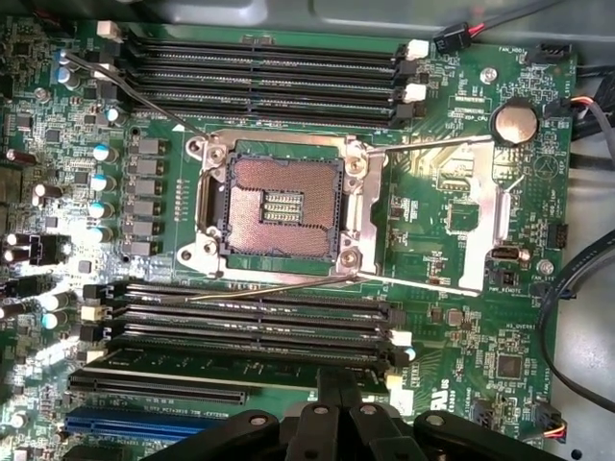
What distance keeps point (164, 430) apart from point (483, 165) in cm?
19.1

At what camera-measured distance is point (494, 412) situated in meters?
0.190

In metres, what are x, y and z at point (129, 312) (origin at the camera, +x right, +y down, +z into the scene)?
(-0.091, 0.040, 0.193)

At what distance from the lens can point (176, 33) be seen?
195mm

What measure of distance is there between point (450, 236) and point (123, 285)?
168 millimetres

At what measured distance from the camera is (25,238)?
190 millimetres

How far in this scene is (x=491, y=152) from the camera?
14.1cm

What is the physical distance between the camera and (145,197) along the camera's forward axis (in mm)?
195

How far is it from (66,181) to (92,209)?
2.6 cm

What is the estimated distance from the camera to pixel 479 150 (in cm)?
14.7

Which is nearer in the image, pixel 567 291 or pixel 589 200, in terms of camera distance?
pixel 567 291

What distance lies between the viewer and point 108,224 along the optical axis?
0.646 feet

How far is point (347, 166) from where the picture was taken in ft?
0.618

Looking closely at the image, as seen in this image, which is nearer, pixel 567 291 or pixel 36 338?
pixel 567 291

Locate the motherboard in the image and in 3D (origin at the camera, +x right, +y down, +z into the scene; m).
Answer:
(451,181), at (0.074, -0.027, 0.192)

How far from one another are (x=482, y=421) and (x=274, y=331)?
0.112m

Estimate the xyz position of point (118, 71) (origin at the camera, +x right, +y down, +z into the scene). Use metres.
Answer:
(-0.091, -0.079, 0.181)
